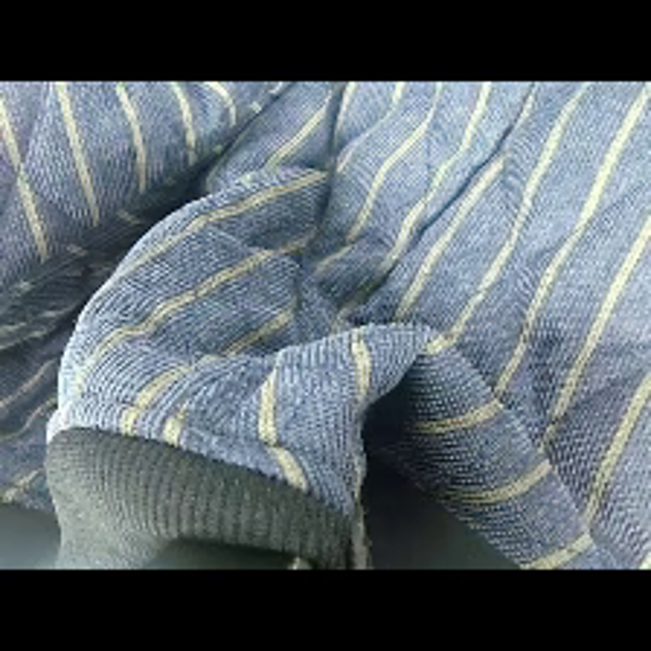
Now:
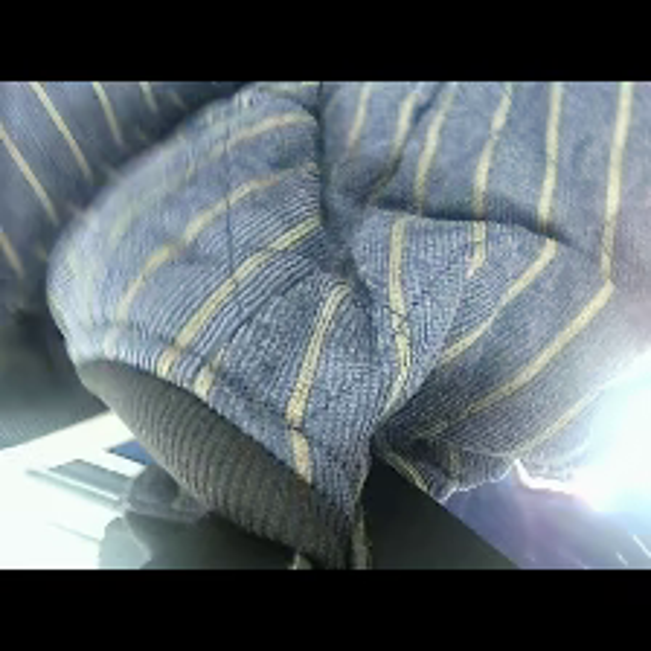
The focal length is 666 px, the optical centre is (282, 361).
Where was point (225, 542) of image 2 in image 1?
on the gripper
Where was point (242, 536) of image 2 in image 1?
on the gripper
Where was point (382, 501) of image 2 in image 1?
on the gripper
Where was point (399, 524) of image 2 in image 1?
on the gripper
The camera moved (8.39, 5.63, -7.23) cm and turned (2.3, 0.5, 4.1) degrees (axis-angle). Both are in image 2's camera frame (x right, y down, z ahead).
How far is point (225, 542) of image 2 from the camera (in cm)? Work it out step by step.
Match in image 1: it moves with the camera, so can't triangulate
Depth by eye ≈ 10.7 cm
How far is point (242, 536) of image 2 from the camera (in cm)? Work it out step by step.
Match in image 1: it moves with the camera, so can't triangulate
Depth by eye ≈ 10.9 cm
